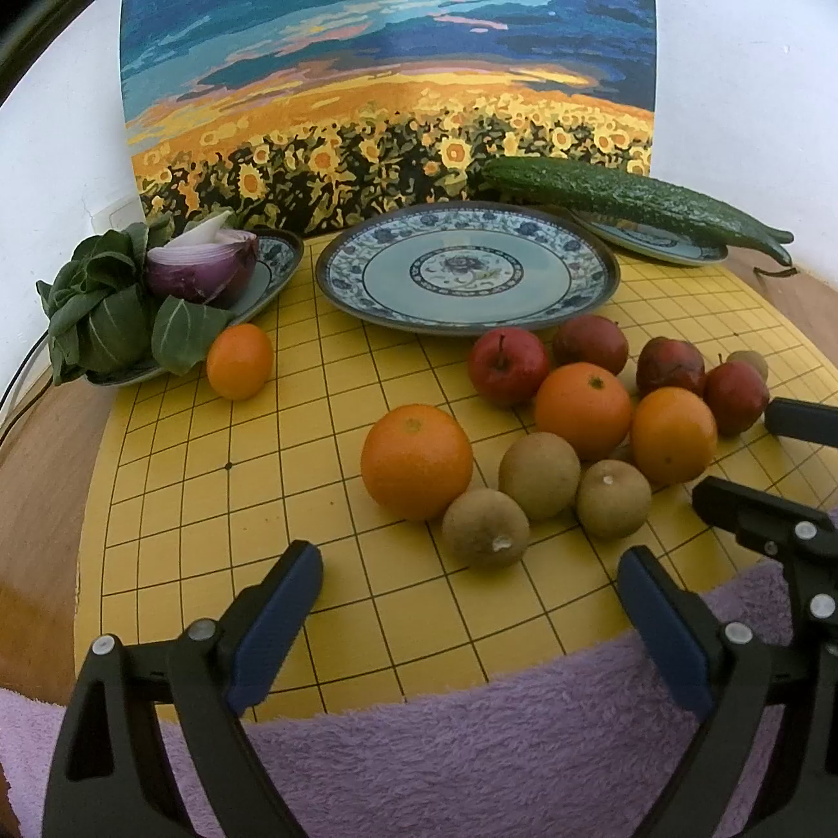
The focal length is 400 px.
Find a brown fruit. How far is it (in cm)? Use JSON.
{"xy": [485, 528], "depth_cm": 10.3}
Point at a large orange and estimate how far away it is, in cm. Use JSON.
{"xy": [416, 462], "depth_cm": 10.8}
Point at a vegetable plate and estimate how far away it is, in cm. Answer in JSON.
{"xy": [272, 265], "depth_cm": 23.1}
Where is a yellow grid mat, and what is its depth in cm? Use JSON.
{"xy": [182, 489], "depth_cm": 13.2}
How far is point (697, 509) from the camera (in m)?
0.125
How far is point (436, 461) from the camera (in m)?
0.109
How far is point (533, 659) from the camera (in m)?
0.100
